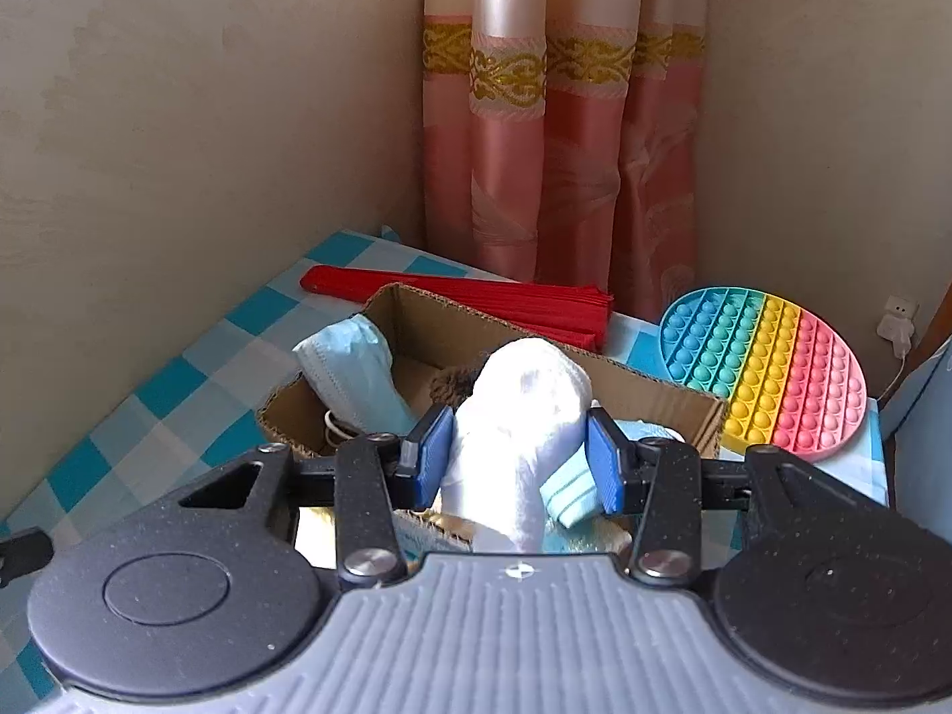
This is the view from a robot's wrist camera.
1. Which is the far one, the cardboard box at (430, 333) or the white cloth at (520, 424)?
cardboard box
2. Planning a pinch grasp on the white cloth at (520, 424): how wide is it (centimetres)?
3.2
